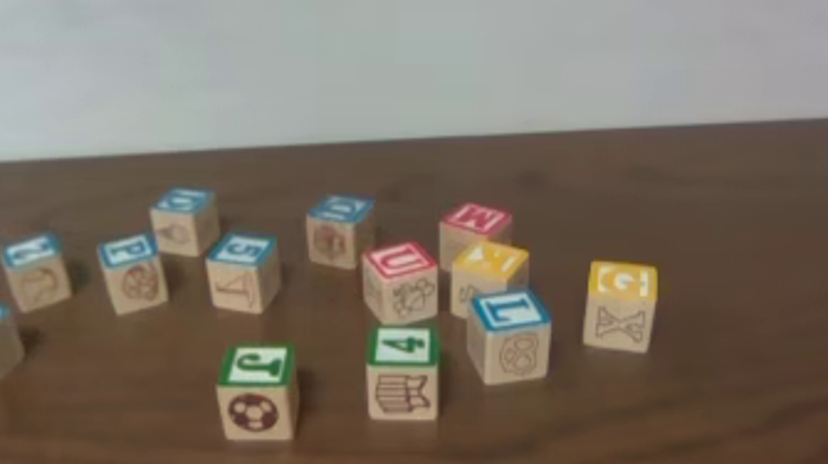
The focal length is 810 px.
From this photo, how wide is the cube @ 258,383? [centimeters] 3.3
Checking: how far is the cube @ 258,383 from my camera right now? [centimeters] 33.6
